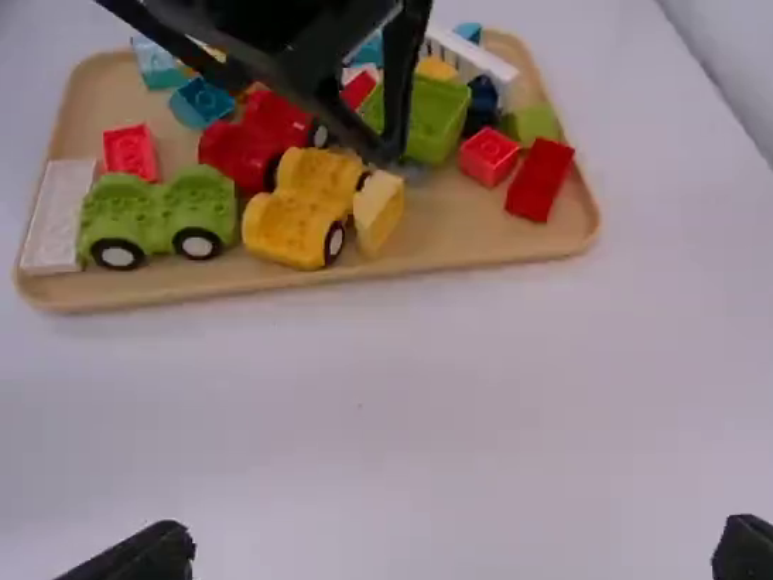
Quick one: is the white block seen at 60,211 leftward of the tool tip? yes
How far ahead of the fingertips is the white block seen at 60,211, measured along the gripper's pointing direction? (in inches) 11.5 in
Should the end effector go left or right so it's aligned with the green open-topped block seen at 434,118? left
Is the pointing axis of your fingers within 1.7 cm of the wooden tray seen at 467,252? no
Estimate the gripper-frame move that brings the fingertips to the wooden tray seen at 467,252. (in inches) right 0.3 in, then down 1.4 in, then forward 11.6 in
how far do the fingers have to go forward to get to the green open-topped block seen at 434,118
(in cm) 35.8 cm
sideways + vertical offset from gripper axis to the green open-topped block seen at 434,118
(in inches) left 0.6 in, then up 1.8 in
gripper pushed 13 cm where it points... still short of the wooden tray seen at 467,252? yes
